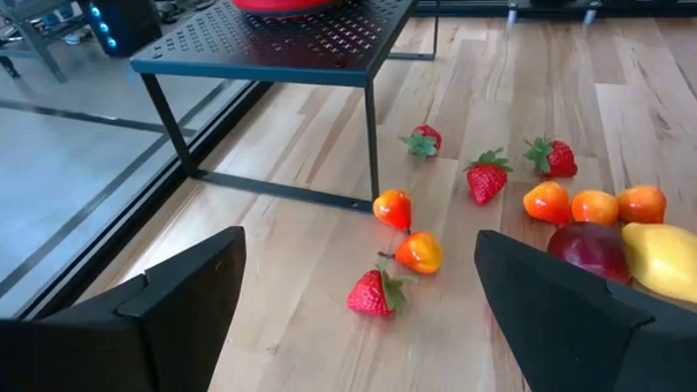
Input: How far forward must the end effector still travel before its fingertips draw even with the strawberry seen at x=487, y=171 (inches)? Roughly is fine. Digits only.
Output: 8
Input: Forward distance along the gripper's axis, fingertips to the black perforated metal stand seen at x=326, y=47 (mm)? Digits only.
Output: 209
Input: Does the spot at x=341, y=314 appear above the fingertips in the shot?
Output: No.
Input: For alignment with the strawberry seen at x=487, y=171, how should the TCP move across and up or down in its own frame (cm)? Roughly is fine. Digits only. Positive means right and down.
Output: [+12, +4]
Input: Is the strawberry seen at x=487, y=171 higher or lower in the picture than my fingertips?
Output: Higher.
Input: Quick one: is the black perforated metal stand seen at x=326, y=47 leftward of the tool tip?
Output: Yes.
